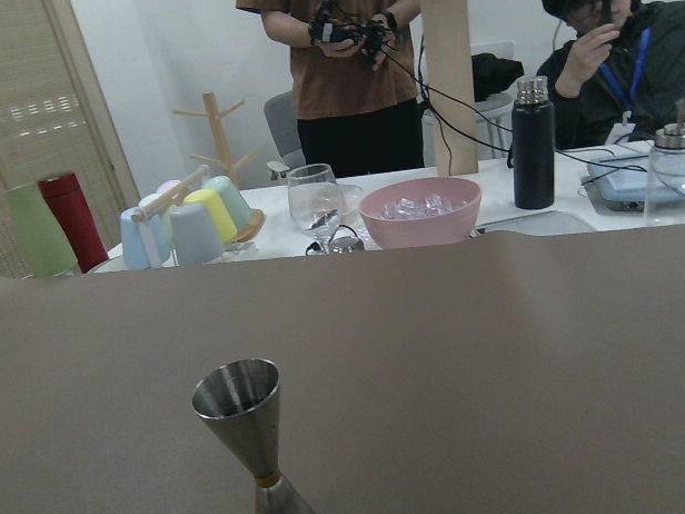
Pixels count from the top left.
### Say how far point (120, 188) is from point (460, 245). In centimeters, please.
175.0 cm

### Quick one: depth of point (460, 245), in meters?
0.627 m

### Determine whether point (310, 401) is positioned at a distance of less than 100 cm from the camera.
yes

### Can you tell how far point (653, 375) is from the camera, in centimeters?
37.7 cm

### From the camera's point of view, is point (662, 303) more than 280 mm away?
yes

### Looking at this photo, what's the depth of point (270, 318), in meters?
0.555 m

